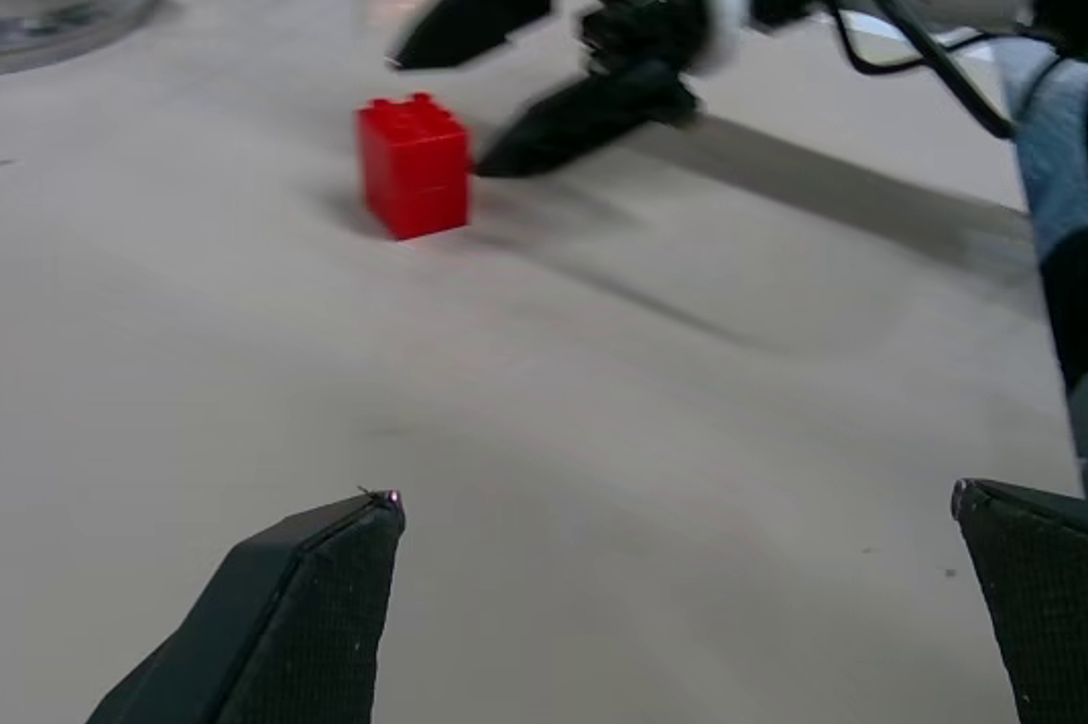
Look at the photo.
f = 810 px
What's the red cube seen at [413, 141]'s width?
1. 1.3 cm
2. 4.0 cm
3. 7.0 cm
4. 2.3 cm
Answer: 2. 4.0 cm
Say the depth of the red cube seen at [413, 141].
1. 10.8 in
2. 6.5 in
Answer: 1. 10.8 in
